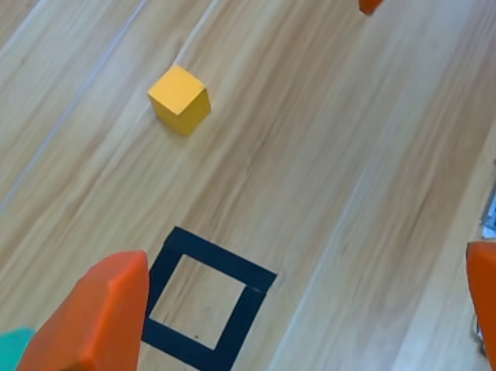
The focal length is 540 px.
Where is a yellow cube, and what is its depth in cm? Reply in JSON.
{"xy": [181, 101], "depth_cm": 47.8}
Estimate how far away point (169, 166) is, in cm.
50.3
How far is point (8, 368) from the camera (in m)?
0.41
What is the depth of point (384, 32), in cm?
54.6
